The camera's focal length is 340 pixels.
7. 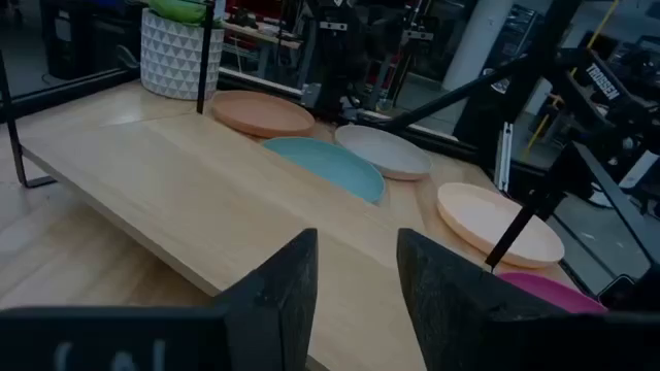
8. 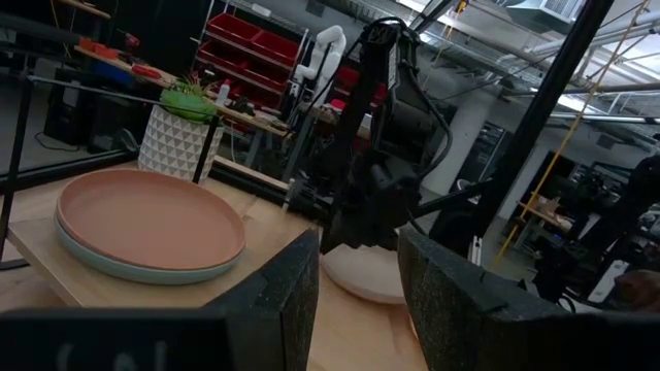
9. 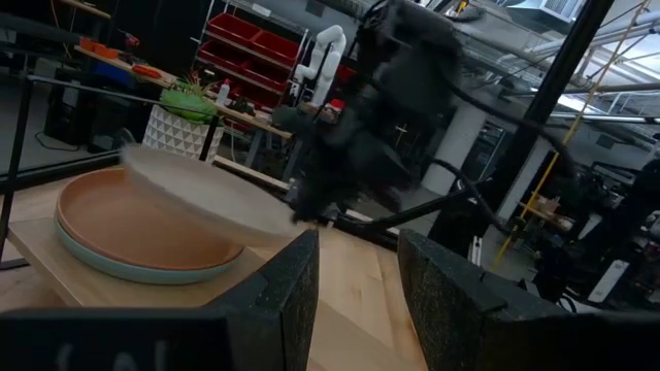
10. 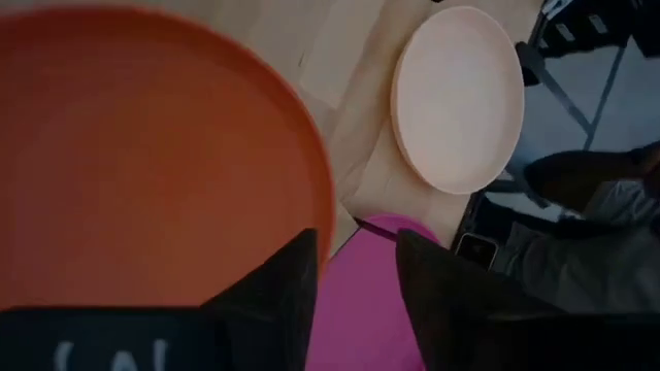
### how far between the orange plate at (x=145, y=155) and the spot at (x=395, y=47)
24.4 cm

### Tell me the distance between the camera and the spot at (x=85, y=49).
15.8 cm

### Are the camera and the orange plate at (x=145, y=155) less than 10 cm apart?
no

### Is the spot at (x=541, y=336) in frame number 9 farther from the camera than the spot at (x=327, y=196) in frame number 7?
no

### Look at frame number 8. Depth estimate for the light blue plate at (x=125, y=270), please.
28.3 cm

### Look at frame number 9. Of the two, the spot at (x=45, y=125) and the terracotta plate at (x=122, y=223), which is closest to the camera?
the terracotta plate at (x=122, y=223)

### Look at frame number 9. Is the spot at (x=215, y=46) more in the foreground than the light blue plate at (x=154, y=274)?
no

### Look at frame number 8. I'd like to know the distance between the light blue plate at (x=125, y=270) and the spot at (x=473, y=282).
30.2 cm

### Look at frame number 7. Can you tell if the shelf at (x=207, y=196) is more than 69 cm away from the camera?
no

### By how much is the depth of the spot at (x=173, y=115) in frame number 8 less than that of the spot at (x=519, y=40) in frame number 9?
363.9 cm

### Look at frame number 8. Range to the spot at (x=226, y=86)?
315.5 cm

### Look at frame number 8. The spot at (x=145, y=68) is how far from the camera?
300.5 cm

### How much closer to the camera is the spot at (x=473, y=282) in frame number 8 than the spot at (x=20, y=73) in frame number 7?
251.9 cm

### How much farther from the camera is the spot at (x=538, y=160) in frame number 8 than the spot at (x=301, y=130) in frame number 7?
406.3 cm

